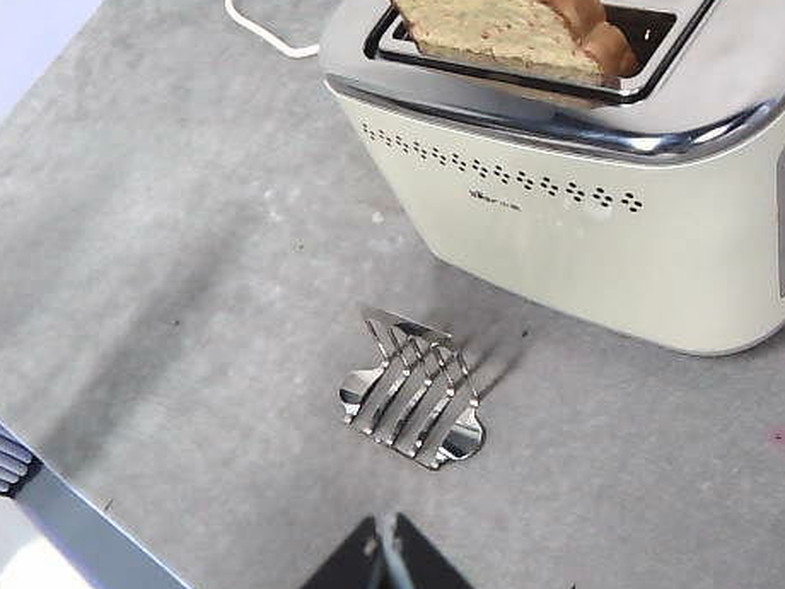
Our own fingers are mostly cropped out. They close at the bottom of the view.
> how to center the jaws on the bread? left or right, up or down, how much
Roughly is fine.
48 mm right and 96 mm up in the end effector's frame.
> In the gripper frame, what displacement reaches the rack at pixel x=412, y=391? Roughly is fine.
The TCP reaches the rack at pixel x=412, y=391 after a tool-frame translation of 18 mm right, 116 mm down and 371 mm forward.
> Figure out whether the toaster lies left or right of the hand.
Easy: right.
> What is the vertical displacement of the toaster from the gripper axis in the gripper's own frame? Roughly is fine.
43 mm up relative to the gripper axis.
